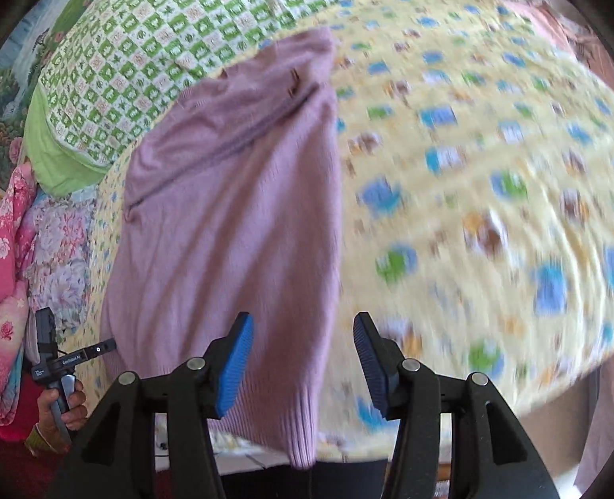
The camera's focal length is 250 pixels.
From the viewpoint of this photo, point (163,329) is 0.234 m away.
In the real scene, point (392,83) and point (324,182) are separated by 0.165 m, point to point.
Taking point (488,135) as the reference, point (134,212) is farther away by 0.218 m.
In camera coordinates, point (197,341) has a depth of 0.211 m.
